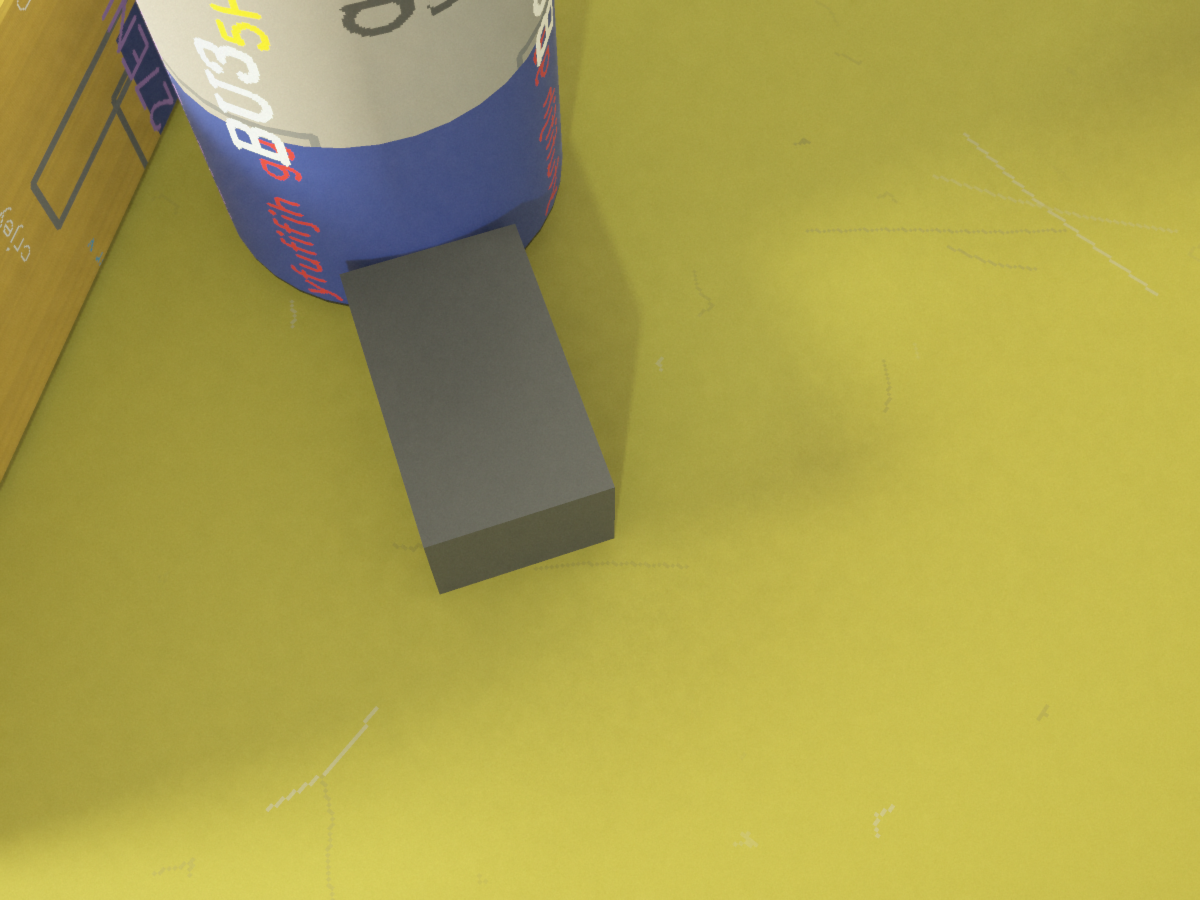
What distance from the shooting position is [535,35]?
219 millimetres

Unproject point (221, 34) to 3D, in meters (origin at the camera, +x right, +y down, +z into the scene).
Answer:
(-0.053, -0.058, 0.193)

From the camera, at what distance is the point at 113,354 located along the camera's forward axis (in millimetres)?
257

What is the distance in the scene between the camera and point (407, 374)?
0.23 meters

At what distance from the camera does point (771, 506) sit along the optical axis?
0.797ft

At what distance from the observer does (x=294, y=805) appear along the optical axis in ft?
0.73

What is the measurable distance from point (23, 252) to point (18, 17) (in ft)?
0.13

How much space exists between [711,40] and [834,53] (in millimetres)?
26

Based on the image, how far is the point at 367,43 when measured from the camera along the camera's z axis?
193 millimetres

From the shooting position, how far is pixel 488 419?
0.740ft

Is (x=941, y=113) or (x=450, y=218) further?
(x=941, y=113)

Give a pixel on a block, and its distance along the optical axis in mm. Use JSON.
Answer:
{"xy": [480, 408], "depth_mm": 226}

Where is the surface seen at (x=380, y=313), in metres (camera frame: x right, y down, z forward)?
(-0.037, -0.023, 0.234)

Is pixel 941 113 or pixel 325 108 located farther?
pixel 941 113

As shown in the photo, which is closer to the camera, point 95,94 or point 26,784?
point 26,784

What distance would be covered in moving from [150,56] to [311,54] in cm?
8.7

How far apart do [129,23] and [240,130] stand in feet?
0.19

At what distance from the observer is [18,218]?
0.23 meters
